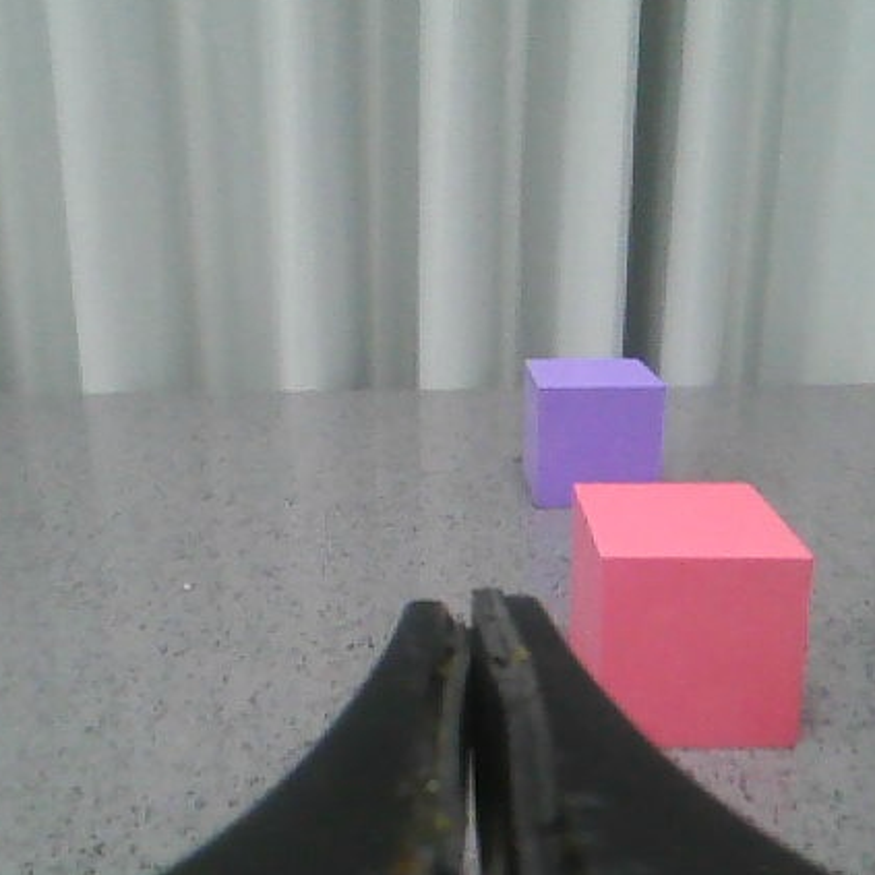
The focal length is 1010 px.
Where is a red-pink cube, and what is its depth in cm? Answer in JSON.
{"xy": [694, 576], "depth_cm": 28.6}
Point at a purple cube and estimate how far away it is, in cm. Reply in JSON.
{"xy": [592, 408], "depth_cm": 47.9}
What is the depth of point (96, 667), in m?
0.347
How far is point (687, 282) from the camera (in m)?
0.712
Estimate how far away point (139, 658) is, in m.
0.351
